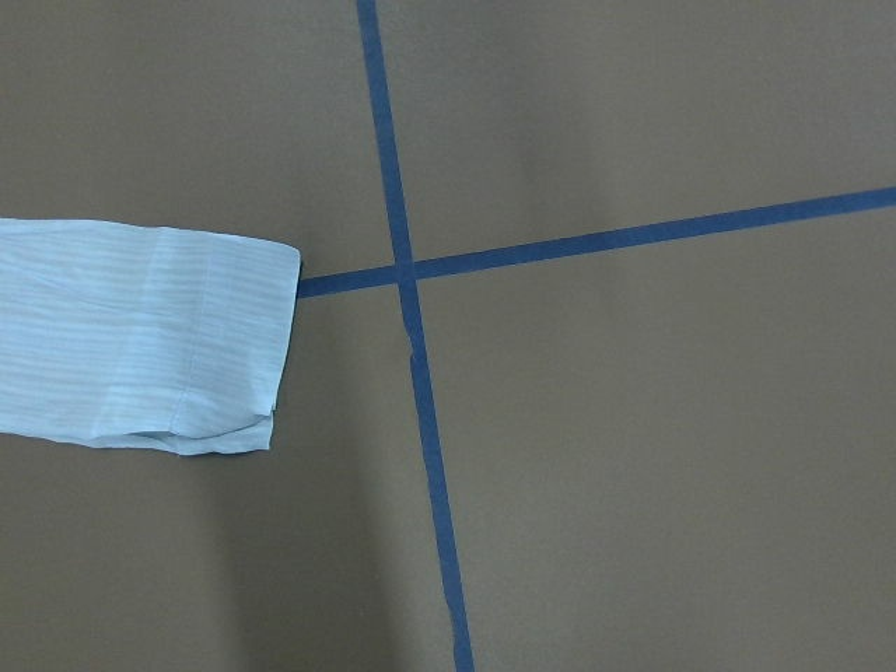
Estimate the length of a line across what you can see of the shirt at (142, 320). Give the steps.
True size ~ 11.9 cm
Endpoints: (132, 446), (151, 229)
Size in pixels = sqrt((151 - 132)**2 + (446 - 229)**2) = 218 px
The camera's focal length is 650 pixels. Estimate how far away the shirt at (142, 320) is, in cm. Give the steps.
Distance from the camera = focal length * true size / size in pixels = 650 * 11.9 / 218 = 35.5 cm
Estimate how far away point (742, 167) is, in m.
0.350
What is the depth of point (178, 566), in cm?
35.6
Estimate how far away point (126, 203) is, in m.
0.353
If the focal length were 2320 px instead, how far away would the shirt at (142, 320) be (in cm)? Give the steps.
Distance from the camera = focal length * true size / size in pixels = 2320 * 11.9 / 218 = 126.6 cm
